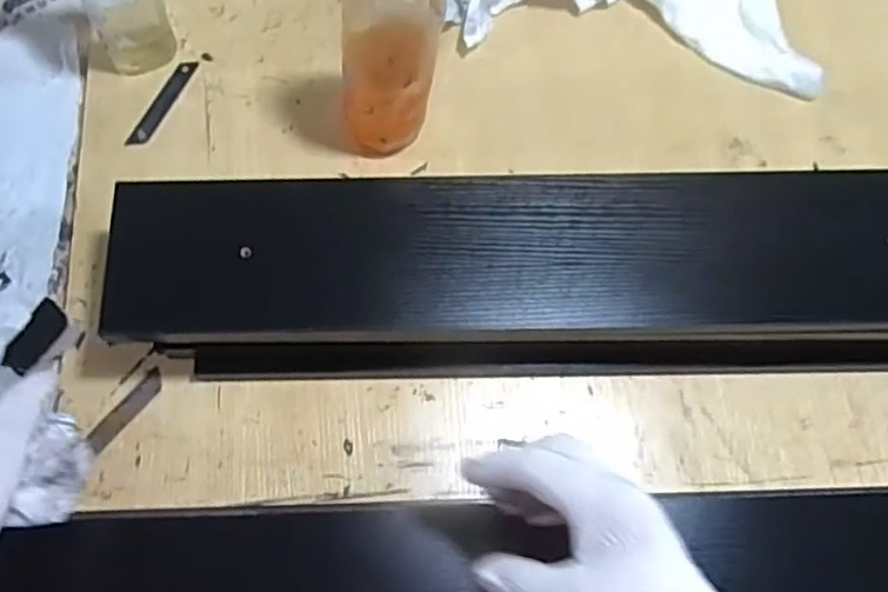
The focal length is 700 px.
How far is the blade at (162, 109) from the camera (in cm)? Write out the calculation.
Endpoints: (192, 61), (133, 146)
True size ≈ 9.2 cm
Size in pixels = √((192 − 133)² + (146 − 61)²) = 103 px
Depth = focal length × true size / size in pixels = 700 × 9.2 / 103 = 62.5 cm
